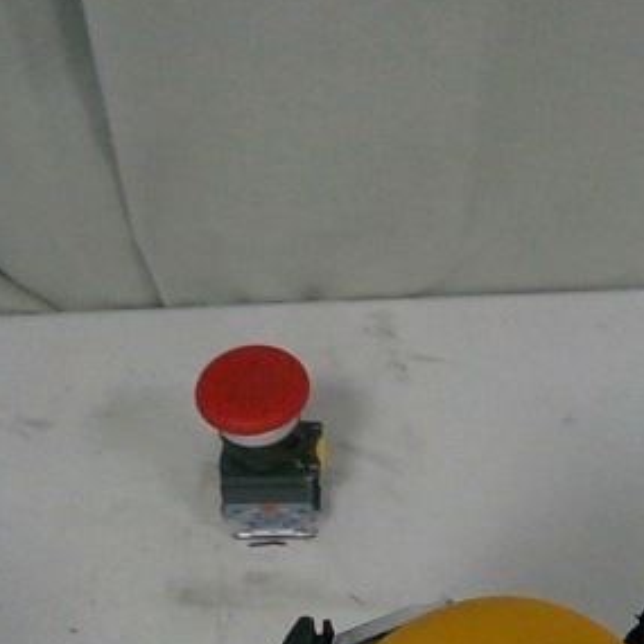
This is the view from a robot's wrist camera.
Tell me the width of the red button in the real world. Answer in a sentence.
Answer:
The breadth of the red button is about 3.7 centimeters.
